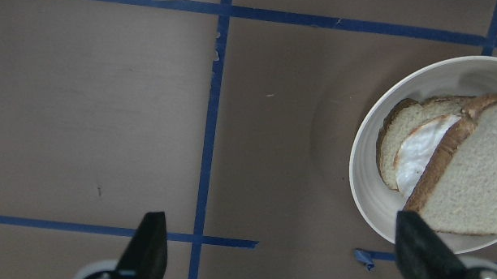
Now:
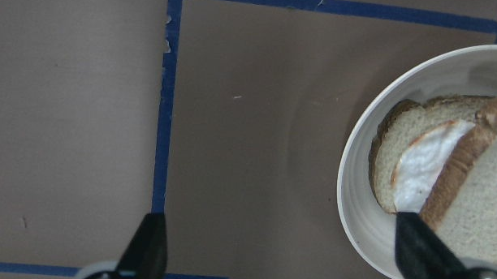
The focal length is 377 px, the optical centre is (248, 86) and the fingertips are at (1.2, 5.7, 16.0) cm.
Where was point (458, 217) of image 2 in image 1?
[446, 191]
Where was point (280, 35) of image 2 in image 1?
[306, 47]
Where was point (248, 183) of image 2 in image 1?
[278, 164]
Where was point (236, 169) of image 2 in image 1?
[268, 152]
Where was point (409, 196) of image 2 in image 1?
[408, 175]
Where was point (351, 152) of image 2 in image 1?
[361, 140]
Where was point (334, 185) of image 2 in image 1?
[346, 167]
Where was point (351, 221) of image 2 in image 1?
[361, 195]
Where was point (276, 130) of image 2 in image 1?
[301, 121]
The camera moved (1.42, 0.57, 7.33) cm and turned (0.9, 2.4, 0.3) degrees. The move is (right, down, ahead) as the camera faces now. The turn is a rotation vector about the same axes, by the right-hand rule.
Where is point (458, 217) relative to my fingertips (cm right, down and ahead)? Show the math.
Same point in image 1: (446, 191)
Lens distortion: small
Corrected for the turn = (446, 191) rotated by (-0.9, -2.4, -0.3) degrees = (428, 194)
Disparity in x = 428 - 458 = -30 px
Pixels from centre = 428 - 248 = 180 px
Depth = (focal length * move right - pixels from centre * move ahead) / disparity = (377 * 1.42 - 180 * 7.33) / (-30) = (535.34 - 1319.4) / (-30) = -784.06 / (-30) = 26.1 cm
Right of the camera = (x - centre x) * depth / focal length = (458 - 248) * 26.1 / 377 = 14.5 cm
Down from the camera = (y - centre y) * depth / focal length = (217 - 86) * 26.1 / 377 = 9.1 cm
Offset = (right, down, depth) - fingertips = (14.5, 9.1, 26.1) - (1.2, 5.7, 16.0) = (13.3, 3.4, 10.1) cm
Between the fingers? no
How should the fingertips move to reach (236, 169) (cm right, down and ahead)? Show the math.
Same point in image 1: (268, 152)
Lens distortion: small
Corrected for the turn = (268, 152) rotated by (-0.9, -2.4, -0.3) degrees = (253, 158)
Disparity in x = 253 - 236 = 17 px
Pixels from centre = 253 - 248 = 5 px
Depth = (focal length * move right - pixels from centre * move ahead) / disparity = (377 * 1.42 - 5 * 7.33) / 17 = (535.34 - 36.65) / 17 = 498.69 / 17 = 29.3 cm
Right of the camera = (x - centre x) * depth / focal length = (236 - 248) * 29.3 / 377 = -0.9 cm
Down from the camera = (y - centre y) * depth / focal length = (169 - 86) * 29.3 / 377 = 6.5 cm
Offset = (right, down, depth) - fingertips = (-0.9, 6.5, 29.3) - (1.2, 5.7, 16.0) = (-2.1, 0.8, 13.3) cm
Between the fingers? no
